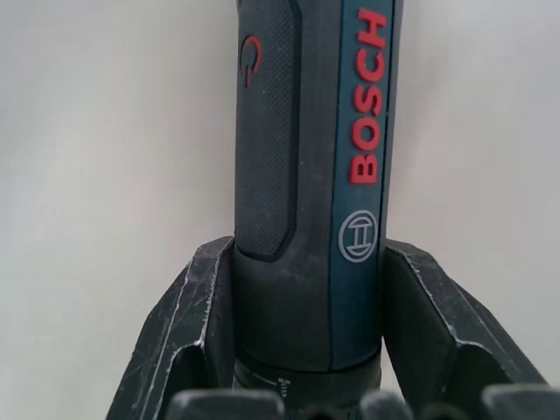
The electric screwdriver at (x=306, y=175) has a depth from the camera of 3 in.
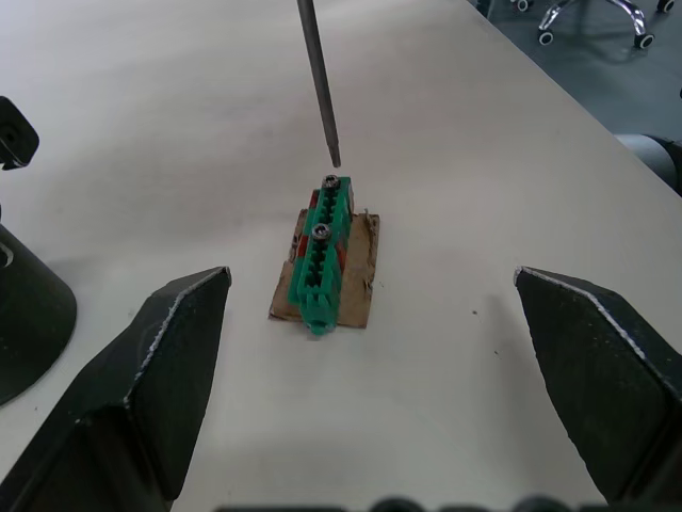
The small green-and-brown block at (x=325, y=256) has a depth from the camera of 4 in.
